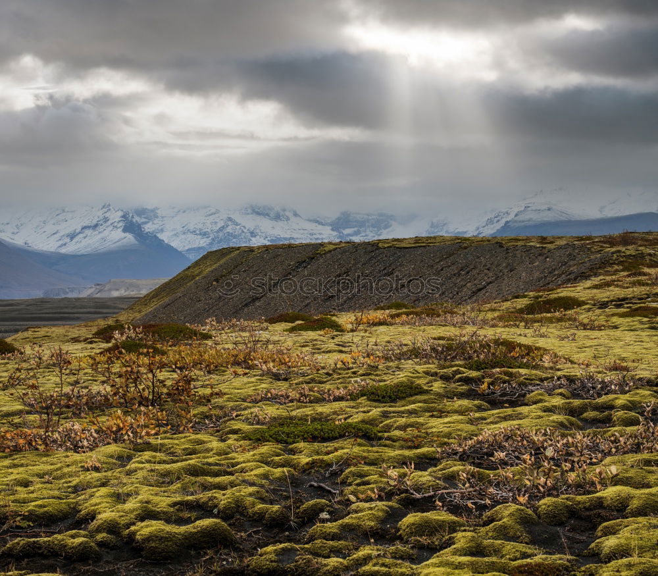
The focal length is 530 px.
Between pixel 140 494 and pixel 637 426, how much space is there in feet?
29.9

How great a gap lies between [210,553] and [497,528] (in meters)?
3.65

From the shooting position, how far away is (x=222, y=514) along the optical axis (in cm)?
749

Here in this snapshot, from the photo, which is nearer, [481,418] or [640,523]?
[640,523]

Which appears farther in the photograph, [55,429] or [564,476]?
[55,429]

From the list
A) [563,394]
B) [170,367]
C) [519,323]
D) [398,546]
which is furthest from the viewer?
[519,323]

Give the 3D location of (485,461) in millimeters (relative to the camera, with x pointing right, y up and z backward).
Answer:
(2729, -3034, -9250)

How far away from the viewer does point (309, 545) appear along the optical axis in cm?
658

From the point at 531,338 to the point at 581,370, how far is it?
7756mm

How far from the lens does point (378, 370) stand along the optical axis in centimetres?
1667

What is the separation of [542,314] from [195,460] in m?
26.2

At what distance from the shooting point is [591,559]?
6168 millimetres

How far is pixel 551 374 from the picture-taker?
14914 millimetres

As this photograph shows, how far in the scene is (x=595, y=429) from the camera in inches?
408

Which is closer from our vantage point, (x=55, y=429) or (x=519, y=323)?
(x=55, y=429)

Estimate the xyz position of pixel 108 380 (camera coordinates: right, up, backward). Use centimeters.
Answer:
(-636, -268, -1531)

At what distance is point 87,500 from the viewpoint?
25.6ft

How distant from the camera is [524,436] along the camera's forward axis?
972 centimetres

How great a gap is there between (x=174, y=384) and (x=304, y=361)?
17.1 ft

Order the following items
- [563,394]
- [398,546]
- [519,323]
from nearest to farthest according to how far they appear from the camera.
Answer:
[398,546], [563,394], [519,323]

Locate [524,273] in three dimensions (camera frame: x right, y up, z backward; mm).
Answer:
(23668, 1756, -64250)

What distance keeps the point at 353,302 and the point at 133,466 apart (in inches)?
2631

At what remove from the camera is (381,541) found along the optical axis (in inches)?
267
